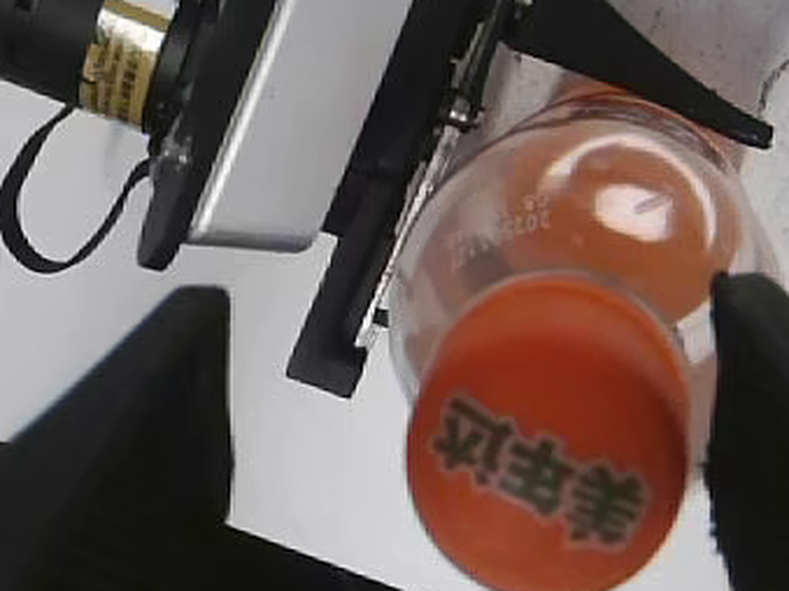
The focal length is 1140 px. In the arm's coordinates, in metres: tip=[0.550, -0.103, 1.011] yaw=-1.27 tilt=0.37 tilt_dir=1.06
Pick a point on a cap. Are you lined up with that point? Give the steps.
Cap: pixel (552, 436)
Going straight down, the gripper lands at: (471, 370)
Offset right in the picture: about 0.011 m
Offset up in the picture: about -0.003 m
Picture right, in the arm's axes = (cos(yaw), sin(yaw)) = (cos(-1.27), sin(-1.27)) = (0.296, -0.955)
Picture up, in the arm's axes = (-sin(yaw), cos(yaw)) = (0.955, 0.296)
Move = offset right * picture right + offset up * picture up = 0.011 * (0.296, -0.955) + (-0.003) * (0.955, 0.296) = (0.000, -0.011) m
Target = tip + move = (0.550, -0.103) + (0.000, -0.011) = (0.550, -0.114) m
Length of the move = sqrt(0.000^2 + (-0.011)^2) = 0.011 m
Lined up (within 0.02 m)? 0.011 < 0.02, so yes
